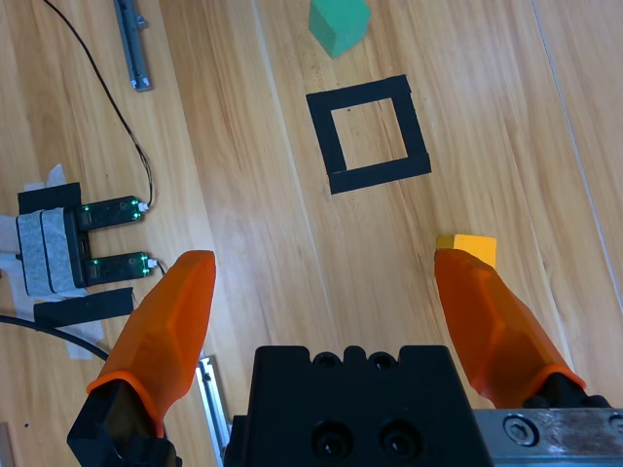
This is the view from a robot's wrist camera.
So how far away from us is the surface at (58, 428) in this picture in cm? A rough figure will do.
34
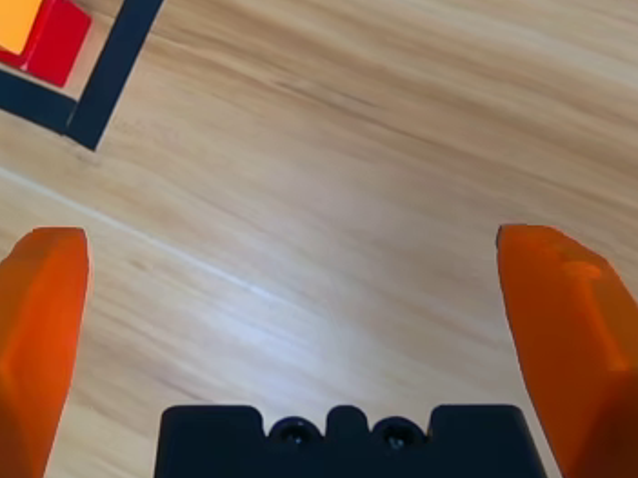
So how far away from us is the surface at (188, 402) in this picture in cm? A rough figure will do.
35
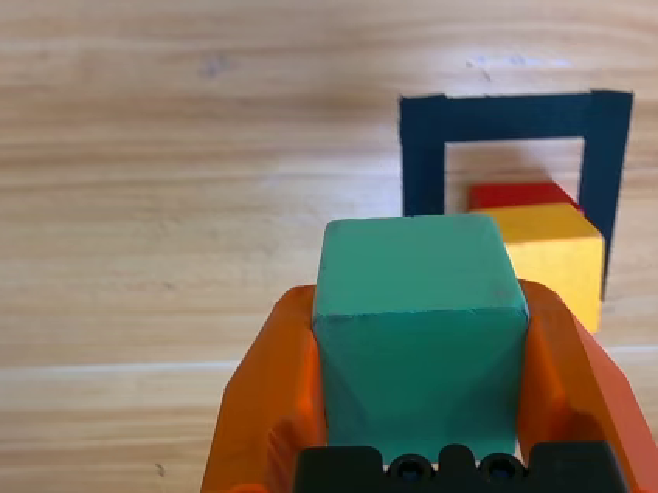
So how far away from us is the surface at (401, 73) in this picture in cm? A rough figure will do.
26
